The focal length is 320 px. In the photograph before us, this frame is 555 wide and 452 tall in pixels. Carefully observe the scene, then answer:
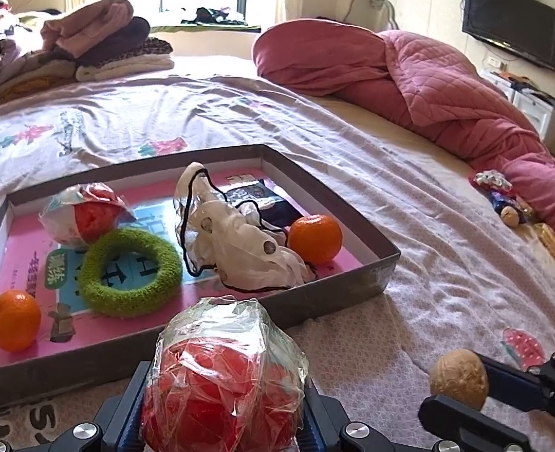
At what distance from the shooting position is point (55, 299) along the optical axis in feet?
0.587

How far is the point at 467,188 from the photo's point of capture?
49.8 centimetres

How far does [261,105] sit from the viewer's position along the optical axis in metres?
0.637

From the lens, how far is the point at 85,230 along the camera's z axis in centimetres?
20.1

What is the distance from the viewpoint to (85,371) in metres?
0.127

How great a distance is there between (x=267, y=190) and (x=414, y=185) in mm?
250

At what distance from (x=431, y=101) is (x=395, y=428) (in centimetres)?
68.4

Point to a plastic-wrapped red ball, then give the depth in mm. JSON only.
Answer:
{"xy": [225, 393], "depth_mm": 65}

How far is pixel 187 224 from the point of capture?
0.556ft

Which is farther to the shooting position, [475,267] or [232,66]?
[232,66]

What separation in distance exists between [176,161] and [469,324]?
0.328m

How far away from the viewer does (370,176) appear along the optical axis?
1.390 feet

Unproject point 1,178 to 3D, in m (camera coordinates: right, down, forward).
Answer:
(-0.367, -0.088, 0.312)

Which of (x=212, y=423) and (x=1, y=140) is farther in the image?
(x=1, y=140)

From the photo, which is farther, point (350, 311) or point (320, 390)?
point (350, 311)

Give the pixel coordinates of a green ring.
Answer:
(130, 272)

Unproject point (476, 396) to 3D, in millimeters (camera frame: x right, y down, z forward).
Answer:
(90, 66, 103)

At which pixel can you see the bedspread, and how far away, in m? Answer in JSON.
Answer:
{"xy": [410, 223], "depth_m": 0.318}

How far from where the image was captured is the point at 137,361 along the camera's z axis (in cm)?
14.2

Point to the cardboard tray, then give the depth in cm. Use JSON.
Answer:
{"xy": [333, 295], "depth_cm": 20.0}

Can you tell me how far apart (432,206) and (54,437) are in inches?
16.80
